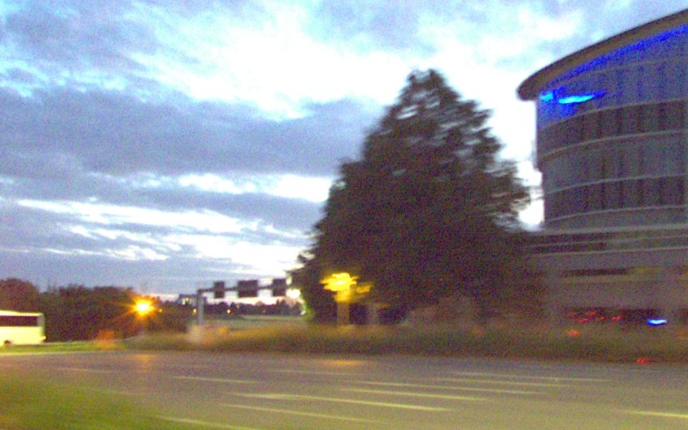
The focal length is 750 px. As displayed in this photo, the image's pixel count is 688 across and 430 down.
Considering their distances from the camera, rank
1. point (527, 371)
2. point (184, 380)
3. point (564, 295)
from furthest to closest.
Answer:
point (564, 295) → point (527, 371) → point (184, 380)

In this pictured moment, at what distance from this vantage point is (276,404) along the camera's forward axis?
12.1 m

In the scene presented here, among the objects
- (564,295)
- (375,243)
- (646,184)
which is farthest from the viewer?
(646,184)

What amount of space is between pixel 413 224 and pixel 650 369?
13.6 metres

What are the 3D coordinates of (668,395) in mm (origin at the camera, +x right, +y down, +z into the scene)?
(5723, 3089, 13024)

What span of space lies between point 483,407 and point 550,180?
114 feet

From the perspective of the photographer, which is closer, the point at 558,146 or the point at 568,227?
the point at 568,227

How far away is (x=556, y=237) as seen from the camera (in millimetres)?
39140

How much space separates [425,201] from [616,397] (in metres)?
21.1

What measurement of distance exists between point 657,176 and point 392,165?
1523cm

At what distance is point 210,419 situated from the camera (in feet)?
34.4

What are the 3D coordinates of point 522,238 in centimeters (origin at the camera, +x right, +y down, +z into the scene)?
(830, 109, 3503)

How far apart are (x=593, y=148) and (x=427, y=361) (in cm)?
2215

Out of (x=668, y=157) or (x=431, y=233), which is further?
(x=668, y=157)

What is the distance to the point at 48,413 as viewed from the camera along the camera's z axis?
8476 mm

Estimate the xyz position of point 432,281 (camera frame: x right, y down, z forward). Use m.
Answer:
(3.75, 2.75, 31.62)

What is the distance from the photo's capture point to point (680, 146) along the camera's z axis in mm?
41428

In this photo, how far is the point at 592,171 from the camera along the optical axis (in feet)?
147

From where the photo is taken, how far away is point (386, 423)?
32.6 feet

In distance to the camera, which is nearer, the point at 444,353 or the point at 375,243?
the point at 444,353

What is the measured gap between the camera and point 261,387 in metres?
15.0

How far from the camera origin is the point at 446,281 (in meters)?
31.2

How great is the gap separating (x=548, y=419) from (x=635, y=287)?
26094 millimetres
